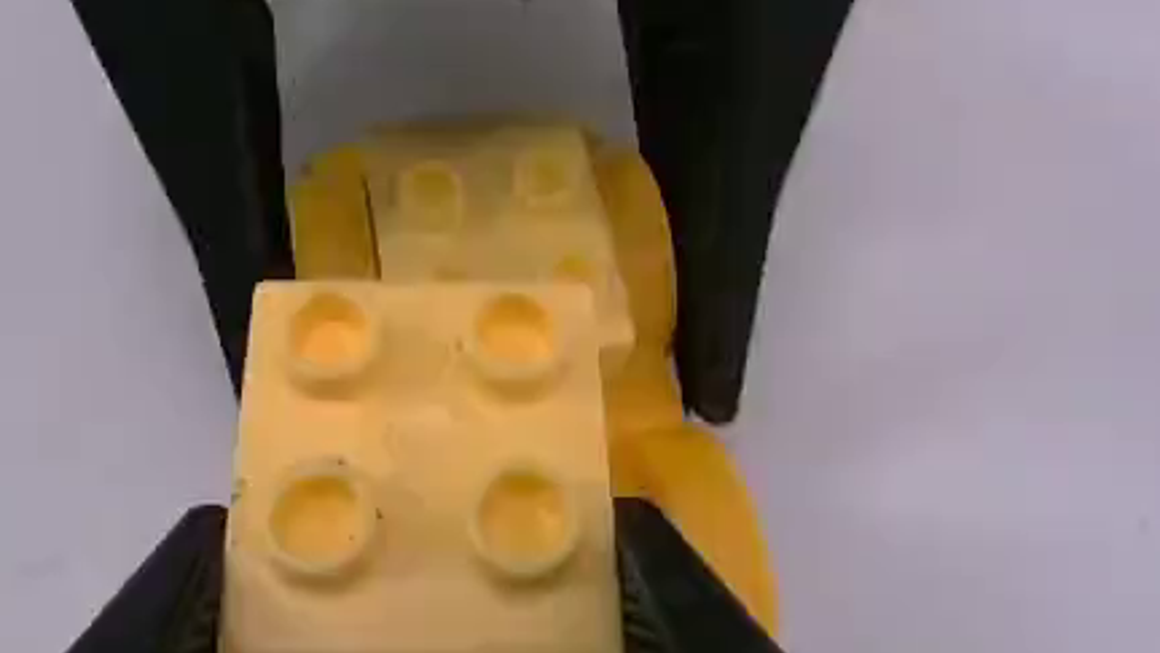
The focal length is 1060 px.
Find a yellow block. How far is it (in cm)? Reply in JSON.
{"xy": [420, 605], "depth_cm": 8.2}
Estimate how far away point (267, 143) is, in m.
0.14
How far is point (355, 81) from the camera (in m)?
0.21
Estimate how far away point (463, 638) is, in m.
0.08
